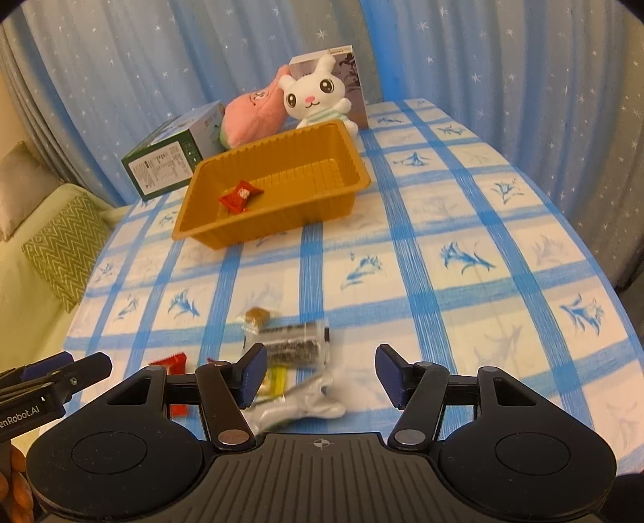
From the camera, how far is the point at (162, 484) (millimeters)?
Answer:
About 39 millimeters.
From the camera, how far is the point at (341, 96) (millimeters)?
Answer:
About 484 millimeters.
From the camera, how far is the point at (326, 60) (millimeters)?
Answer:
About 461 millimeters.
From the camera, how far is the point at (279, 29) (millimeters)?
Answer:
About 626 millimeters.
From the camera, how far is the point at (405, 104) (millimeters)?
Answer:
About 663 millimeters.
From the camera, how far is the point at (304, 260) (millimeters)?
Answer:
About 368 millimeters.
